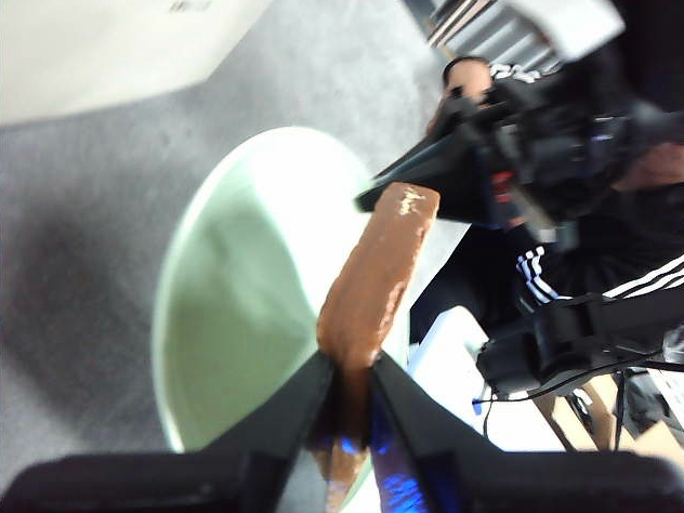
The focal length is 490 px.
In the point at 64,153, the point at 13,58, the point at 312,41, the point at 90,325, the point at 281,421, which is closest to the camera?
the point at 281,421

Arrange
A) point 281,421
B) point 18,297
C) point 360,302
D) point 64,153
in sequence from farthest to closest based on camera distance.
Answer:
1. point 64,153
2. point 18,297
3. point 360,302
4. point 281,421

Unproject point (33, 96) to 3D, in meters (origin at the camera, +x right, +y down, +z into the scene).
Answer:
(-0.173, -0.090, 0.279)

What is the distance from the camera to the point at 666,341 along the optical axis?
45.6 centimetres

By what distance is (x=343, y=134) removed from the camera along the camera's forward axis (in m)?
0.574

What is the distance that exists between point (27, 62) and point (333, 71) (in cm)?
41.9

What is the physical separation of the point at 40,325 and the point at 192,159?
0.176 metres

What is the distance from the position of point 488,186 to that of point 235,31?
0.726 ft

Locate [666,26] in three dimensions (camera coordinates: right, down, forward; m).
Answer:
(0.143, -0.102, 0.214)

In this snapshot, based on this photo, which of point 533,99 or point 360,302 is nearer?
point 360,302

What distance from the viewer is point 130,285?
1.056ft

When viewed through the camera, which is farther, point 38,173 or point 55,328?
point 38,173

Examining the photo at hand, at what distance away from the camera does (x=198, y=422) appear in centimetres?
19.8

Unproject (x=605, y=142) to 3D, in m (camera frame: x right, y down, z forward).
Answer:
(0.130, -0.057, 0.243)

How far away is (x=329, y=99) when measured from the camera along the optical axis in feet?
1.909

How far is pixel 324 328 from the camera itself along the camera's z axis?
0.384 ft

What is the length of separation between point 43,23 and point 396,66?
1.980 ft

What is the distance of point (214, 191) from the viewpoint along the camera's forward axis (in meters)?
0.222

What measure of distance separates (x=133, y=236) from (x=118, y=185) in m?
0.039

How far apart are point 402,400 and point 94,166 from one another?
31.6cm

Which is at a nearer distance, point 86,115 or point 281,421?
point 281,421

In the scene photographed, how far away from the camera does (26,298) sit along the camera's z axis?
0.278 m

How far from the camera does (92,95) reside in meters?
0.316
